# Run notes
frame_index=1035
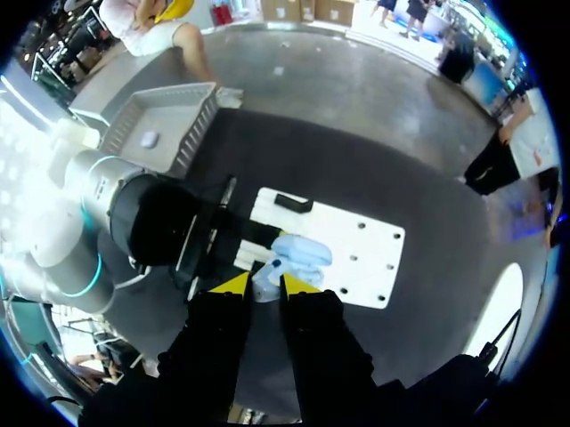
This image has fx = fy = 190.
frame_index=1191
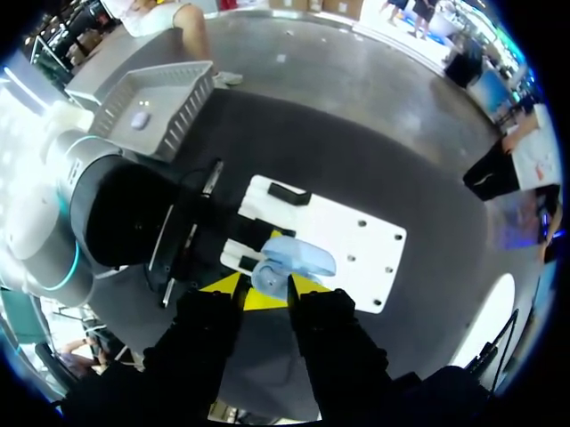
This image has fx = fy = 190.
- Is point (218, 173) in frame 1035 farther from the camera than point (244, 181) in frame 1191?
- Yes.
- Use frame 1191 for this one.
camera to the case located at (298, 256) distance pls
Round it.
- 11 cm.
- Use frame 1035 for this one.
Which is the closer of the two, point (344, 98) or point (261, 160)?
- Point (261, 160).
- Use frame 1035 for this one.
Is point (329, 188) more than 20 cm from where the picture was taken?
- Yes.
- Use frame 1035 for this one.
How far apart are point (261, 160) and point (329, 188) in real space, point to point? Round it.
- 14 cm.
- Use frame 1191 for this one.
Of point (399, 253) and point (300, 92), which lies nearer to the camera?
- Point (399, 253).
